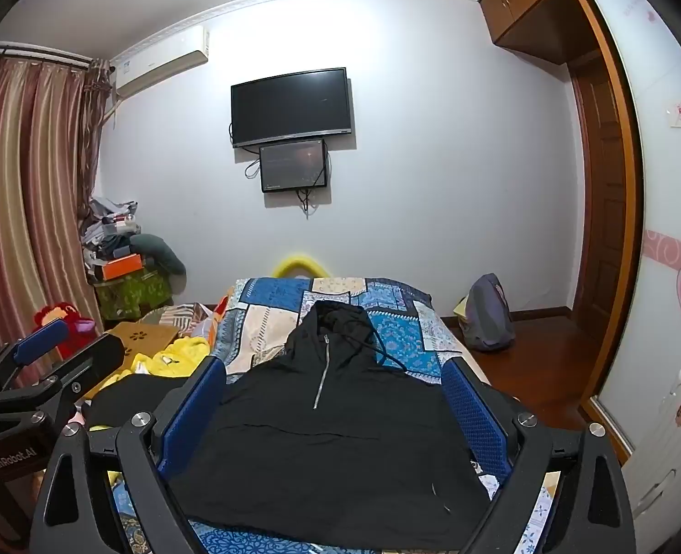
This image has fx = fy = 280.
The distance between the lens and the spot at <553, 287> is 5.6 ft.
As the crow flies, the spot at <429, 291> to the spot at <453, 399> is 5.7 ft.
Given the spot at <210, 211> and the spot at <366, 69>, the farther one from the lens is the spot at <210, 211>.
